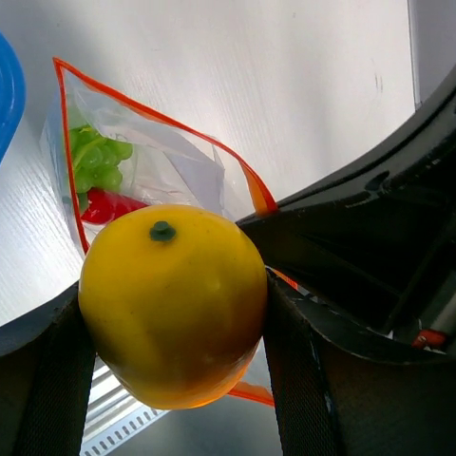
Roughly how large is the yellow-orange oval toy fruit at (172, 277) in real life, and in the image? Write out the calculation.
Real size: about 6.3 cm
Edge pixels: (172, 205), (172, 408)
Size in the image = 408 - 205 = 203 px
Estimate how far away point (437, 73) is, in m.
0.539
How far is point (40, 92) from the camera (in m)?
0.336
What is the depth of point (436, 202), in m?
0.108
